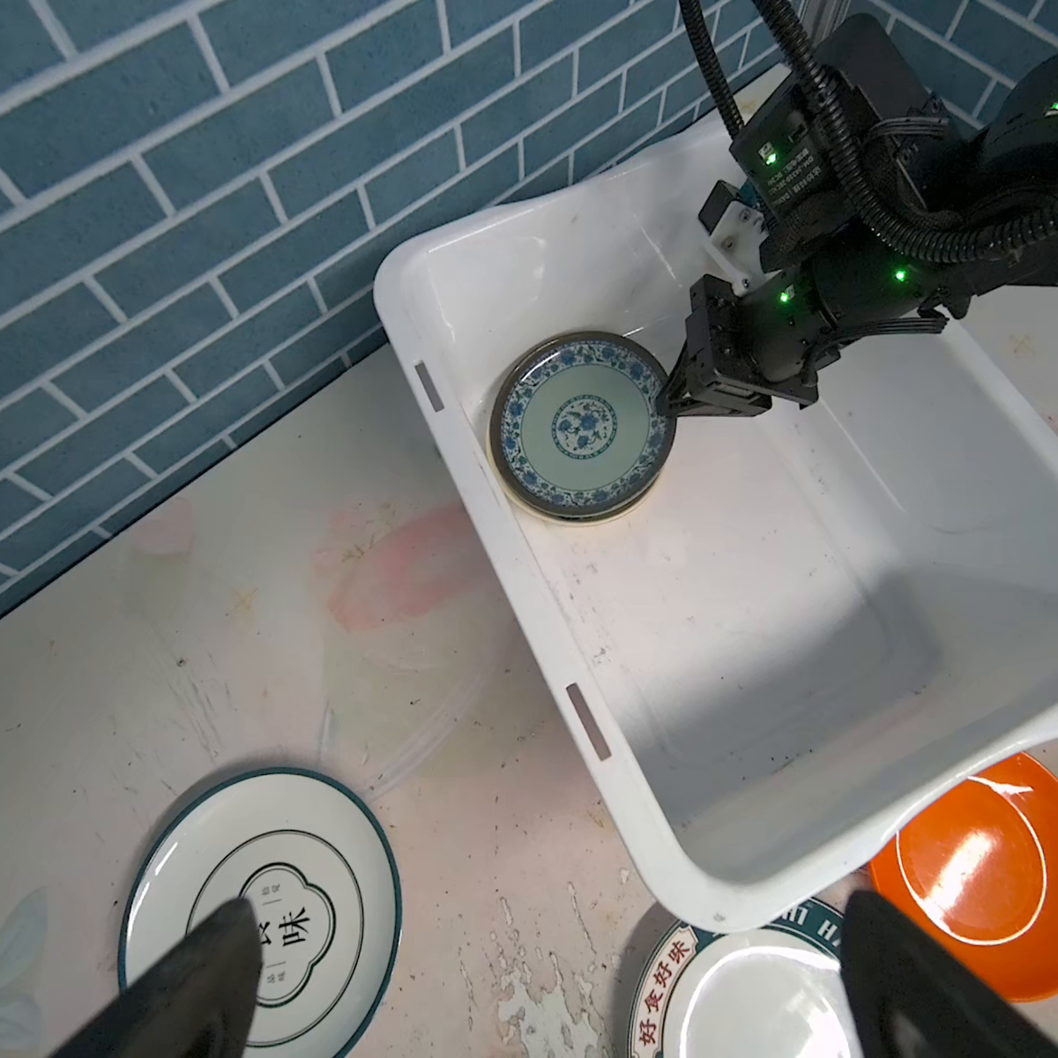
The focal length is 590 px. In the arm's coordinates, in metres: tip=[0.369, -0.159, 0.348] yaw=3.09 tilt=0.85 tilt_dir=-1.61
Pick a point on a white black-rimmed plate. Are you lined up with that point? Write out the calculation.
White black-rimmed plate: pixel (279, 839)
Where the gripper would land, going straight down: (546, 858)
Error right in the image ≈ -0.185 m
Error up in the image ≈ 0.012 m
Image right, in the arm's axes = (cos(yaw), sin(yaw)) = (cos(3.09), sin(3.09)) = (-0.999, 0.052)
Image up, in the arm's axes = (-sin(yaw), cos(yaw)) = (-0.052, -0.999)
Move = error right * image right + error up * image up = -0.185 * (-0.999, 0.052) + 0.012 * (-0.052, -0.999) = (0.184, -0.022) m
New position = tip + move = (0.369, -0.159) + (0.184, -0.022) = (0.553, -0.181) m
Length of the move = sqrt(0.184^2 + (-0.022)^2) = 0.185 m
Lined up (within 0.02 m)? 0.185 >= 0.02, so no
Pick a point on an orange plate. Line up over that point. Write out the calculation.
Orange plate: pixel (989, 868)
Where the gripper would land, going straight down: (546, 858)
Error right in the image ≈ 0.299 m
Error up in the image ≈ -0.008 m
Image right, in the arm's axes = (cos(yaw), sin(yaw)) = (cos(3.09), sin(3.09)) = (-0.999, 0.052)
Image up, in the arm's axes = (-sin(yaw), cos(yaw)) = (-0.052, -0.999)
Move = error right * image right + error up * image up = 0.299 * (-0.999, 0.052) + (-0.008) * (-0.052, -0.999) = (-0.298, 0.024) m
New position = tip + move = (0.369, -0.159) + (-0.298, 0.024) = (0.071, -0.135) m
Length of the move = sqrt((-0.298)^2 + 0.024^2) = 0.299 m
Lined up before moving (within 0.02 m)? 0.299 >= 0.02, so no
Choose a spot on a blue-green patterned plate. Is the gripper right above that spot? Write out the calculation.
Blue-green patterned plate: pixel (584, 435)
Where the gripper would land, going straight down: (546, 858)
Error right in the image ≈ 0.031 m
Error up in the image ≈ 0.290 m
Image right, in the arm's axes = (cos(yaw), sin(yaw)) = (cos(3.09), sin(3.09)) = (-0.999, 0.052)
Image up, in the arm's axes = (-sin(yaw), cos(yaw)) = (-0.052, -0.999)
Move = error right * image right + error up * image up = 0.031 * (-0.999, 0.052) + 0.290 * (-0.052, -0.999) = (-0.046, -0.288) m
New position = tip + move = (0.369, -0.159) + (-0.046, -0.288) = (0.323, -0.447) m
Length of the move = sqrt((-0.046)^2 + (-0.288)^2) = 0.292 m
Lined up (within 0.02 m)? 0.292 >= 0.02, so no
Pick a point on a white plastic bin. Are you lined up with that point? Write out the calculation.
White plastic bin: pixel (878, 597)
Where the gripper would land, going straight down: (546, 858)
Error right in the image ≈ 0.257 m
Error up in the image ≈ 0.170 m
Image right, in the arm's axes = (cos(yaw), sin(yaw)) = (cos(3.09), sin(3.09)) = (-0.999, 0.052)
Image up, in the arm's axes = (-sin(yaw), cos(yaw)) = (-0.052, -0.999)
Move = error right * image right + error up * image up = 0.257 * (-0.999, 0.052) + 0.170 * (-0.052, -0.999) = (-0.266, -0.156) m
New position = tip + move = (0.369, -0.159) + (-0.266, -0.156) = (0.103, -0.315) m
Length of the move = sqrt((-0.266)^2 + (-0.156)^2) = 0.308 m
Lined up (within 0.02 m)? 0.308 >= 0.02, so no
